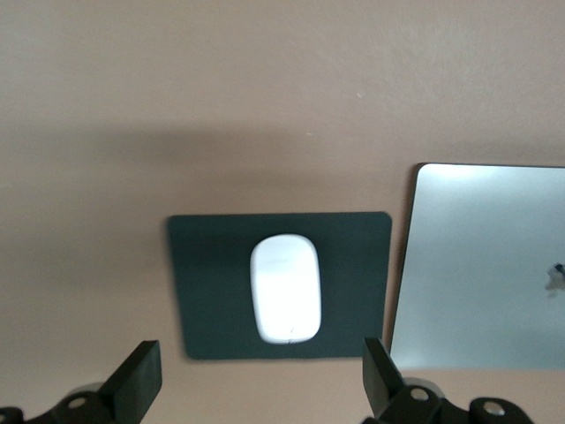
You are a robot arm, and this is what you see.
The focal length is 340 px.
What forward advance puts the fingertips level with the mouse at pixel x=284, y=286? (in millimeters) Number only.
150

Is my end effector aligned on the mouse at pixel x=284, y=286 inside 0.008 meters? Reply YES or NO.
NO

